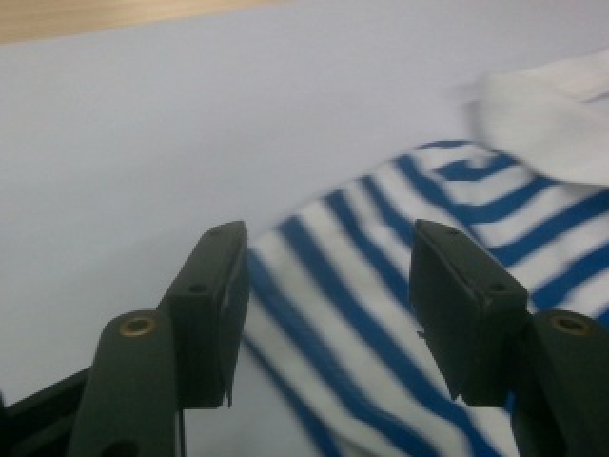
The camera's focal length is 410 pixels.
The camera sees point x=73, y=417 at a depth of 6.1 cm.
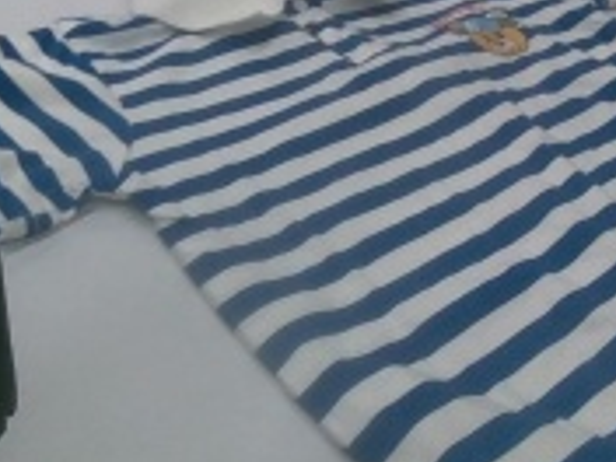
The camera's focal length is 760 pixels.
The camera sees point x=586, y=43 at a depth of 37.2 cm.
